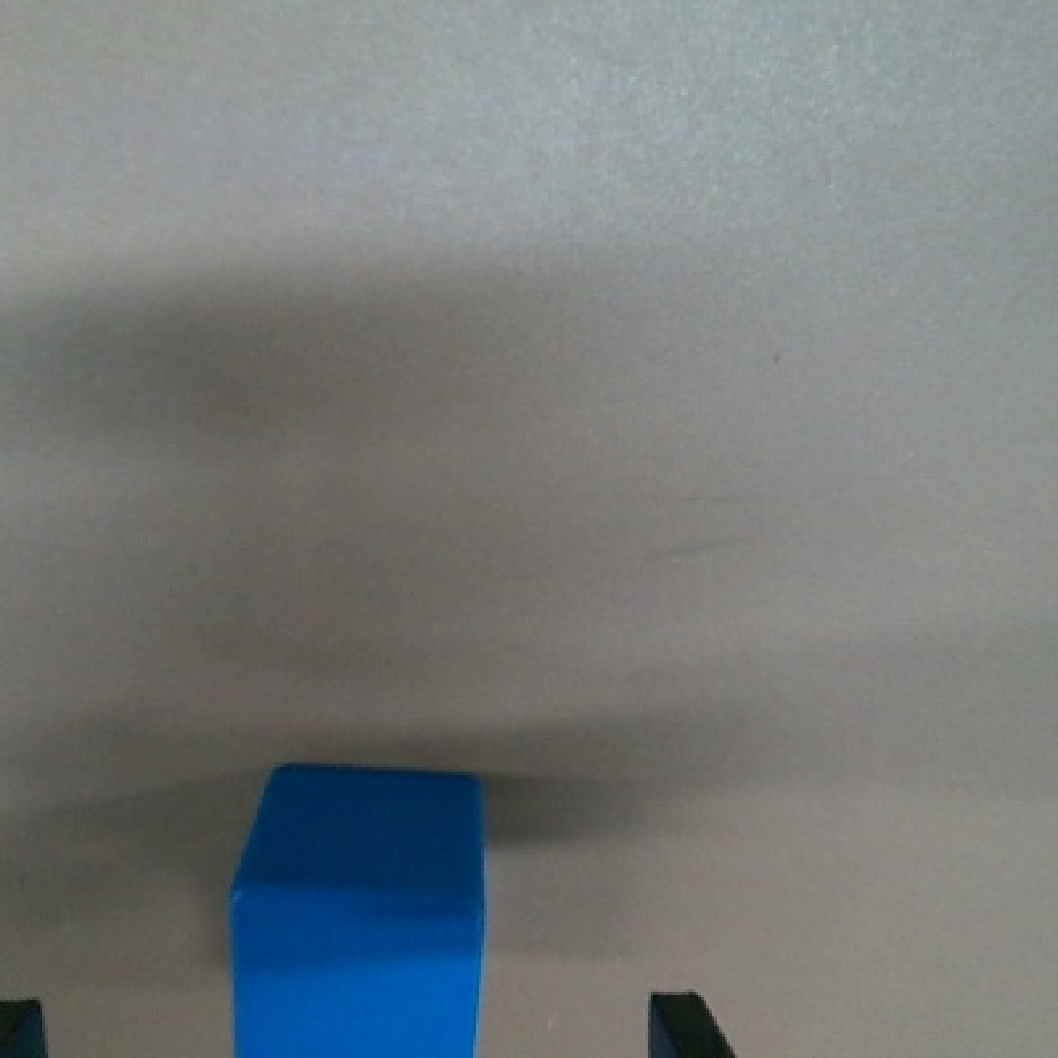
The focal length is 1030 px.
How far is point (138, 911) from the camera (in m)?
0.259
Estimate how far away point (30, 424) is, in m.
0.214
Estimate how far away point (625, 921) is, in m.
0.254
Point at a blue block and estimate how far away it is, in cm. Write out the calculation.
Pixel: (361, 884)
Edges: (232, 922), (483, 936)
Apparent size = √((483 − 232)² + (936 − 922)²) = 251 px
Physical size ≈ 5.0 cm
Distance from the camera = focal length × physical size ÷ apparent size = 1030 × 5.0 ÷ 251 = 20.5 cm
